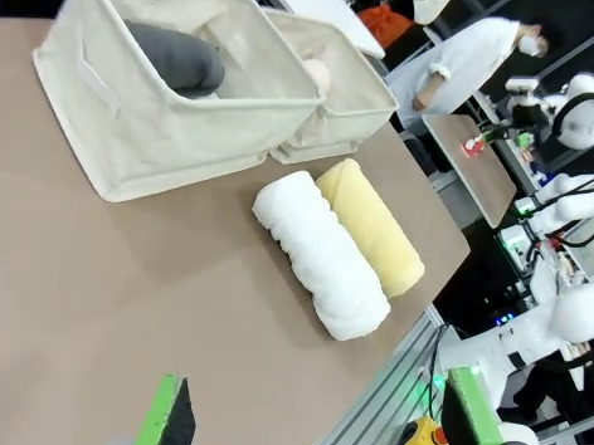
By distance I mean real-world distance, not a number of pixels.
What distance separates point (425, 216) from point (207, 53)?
24.40 inches

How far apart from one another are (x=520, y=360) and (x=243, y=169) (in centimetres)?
71.7

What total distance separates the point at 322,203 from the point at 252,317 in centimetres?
16.8

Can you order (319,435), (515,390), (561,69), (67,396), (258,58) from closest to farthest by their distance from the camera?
(67,396)
(319,435)
(258,58)
(515,390)
(561,69)

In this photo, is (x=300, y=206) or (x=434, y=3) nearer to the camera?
(x=300, y=206)

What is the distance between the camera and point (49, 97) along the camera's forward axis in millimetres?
422

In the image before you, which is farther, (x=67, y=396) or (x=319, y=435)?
(x=319, y=435)

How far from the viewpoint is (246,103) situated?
0.43 metres

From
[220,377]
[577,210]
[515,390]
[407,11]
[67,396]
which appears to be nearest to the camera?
[67,396]

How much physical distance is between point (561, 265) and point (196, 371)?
273.5 centimetres

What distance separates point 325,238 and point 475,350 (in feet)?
2.02

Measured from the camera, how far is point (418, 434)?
0.72 meters

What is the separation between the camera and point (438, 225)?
100.8 centimetres

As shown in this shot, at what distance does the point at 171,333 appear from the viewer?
1.295ft

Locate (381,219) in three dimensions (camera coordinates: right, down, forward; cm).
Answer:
(12.2, -0.5, 65.1)

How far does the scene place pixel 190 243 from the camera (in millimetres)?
468

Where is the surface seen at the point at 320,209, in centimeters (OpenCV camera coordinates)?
(2.8, -1.6, 54.3)

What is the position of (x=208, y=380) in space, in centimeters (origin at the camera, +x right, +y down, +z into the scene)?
(-8.2, 14.3, 39.3)

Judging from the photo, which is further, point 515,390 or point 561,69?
point 561,69

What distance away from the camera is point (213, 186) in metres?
0.54

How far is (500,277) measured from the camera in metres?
1.98

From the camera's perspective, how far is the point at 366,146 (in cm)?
94.5

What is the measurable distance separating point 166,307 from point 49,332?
0.385ft
